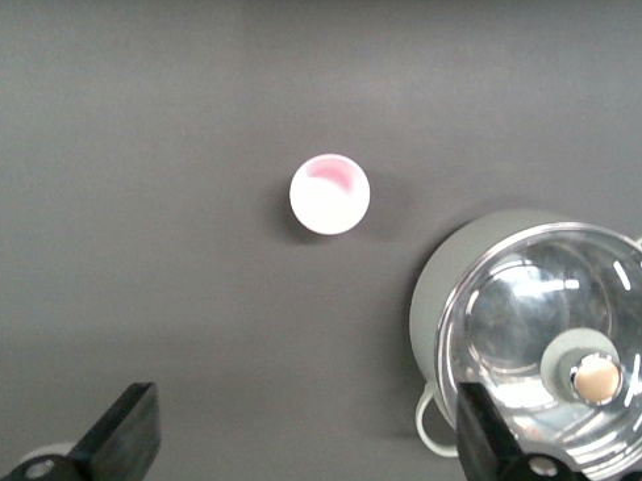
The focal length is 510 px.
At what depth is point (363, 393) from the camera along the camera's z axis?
605 millimetres

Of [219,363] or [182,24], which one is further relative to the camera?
[219,363]

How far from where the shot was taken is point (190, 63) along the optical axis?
1.792 ft

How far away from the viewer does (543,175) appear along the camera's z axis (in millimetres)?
573

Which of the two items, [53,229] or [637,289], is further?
[53,229]

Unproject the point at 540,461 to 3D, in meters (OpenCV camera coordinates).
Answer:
(0.045, 0.046, 0.106)

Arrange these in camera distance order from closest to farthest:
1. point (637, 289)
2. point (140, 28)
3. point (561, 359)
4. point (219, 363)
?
1. point (561, 359)
2. point (637, 289)
3. point (140, 28)
4. point (219, 363)

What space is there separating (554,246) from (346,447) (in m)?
0.33

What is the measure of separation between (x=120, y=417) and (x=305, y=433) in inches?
20.19

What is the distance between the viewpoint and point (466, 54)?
21.75 inches

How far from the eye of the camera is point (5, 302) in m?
0.58

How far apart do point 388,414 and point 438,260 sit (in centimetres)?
20.1

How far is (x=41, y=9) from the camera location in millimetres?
535

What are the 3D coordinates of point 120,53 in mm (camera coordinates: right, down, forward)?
(-216, -202, 543)

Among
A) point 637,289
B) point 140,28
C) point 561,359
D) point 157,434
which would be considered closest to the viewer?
point 157,434

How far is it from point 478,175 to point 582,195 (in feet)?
0.41

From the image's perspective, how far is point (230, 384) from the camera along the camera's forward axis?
0.60 metres

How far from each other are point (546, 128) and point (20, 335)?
0.64 m

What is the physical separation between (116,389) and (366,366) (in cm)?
29.1

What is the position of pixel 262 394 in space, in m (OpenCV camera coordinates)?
(-0.068, 0.180, 0.602)

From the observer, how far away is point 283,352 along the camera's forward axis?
1.953 feet

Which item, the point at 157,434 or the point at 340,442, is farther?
the point at 340,442

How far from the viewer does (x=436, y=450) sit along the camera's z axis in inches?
20.23
